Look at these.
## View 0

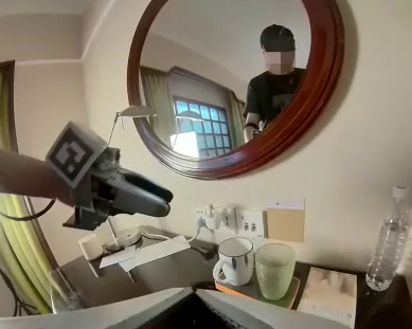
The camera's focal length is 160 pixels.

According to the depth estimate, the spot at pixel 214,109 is 480 mm from the camera.
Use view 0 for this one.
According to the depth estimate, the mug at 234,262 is 276 mm from the camera.
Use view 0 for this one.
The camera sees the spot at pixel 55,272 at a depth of 411 mm.
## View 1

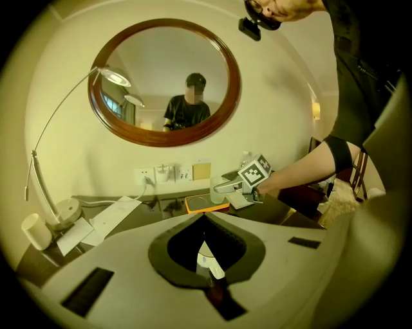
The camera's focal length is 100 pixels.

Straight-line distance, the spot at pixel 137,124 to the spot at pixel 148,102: 111 mm.
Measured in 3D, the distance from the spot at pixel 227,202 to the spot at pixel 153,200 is 346 mm.
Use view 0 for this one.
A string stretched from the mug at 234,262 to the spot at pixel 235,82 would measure 442 mm.
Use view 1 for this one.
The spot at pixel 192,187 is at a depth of 534 mm.
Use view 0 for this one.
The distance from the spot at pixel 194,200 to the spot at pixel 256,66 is 463 mm.
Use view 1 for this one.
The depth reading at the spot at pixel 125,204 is 345 mm.
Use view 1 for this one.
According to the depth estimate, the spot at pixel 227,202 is 397 mm from the camera.
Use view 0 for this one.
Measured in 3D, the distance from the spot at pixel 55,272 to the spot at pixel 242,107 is 949 mm.
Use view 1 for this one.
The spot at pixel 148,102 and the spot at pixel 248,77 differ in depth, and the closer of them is the spot at pixel 148,102.
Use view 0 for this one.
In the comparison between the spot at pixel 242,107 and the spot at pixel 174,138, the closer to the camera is the spot at pixel 242,107.
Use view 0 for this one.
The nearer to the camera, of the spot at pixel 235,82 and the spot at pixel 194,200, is the spot at pixel 235,82.
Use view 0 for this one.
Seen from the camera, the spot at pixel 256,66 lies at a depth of 386 mm.
